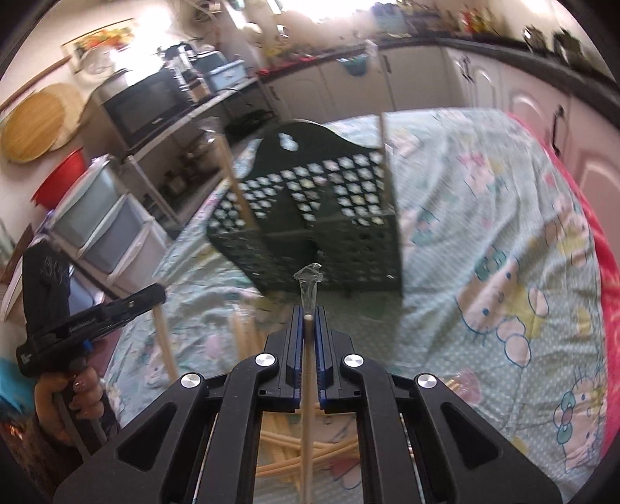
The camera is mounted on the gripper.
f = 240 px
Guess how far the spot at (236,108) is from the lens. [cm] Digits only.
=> 155.1
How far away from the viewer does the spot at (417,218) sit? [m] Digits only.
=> 0.271
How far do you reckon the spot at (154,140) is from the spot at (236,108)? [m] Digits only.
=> 1.067
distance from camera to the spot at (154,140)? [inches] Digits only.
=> 29.0
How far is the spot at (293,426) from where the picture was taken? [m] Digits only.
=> 0.173
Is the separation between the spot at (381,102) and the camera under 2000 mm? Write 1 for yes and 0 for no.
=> 1
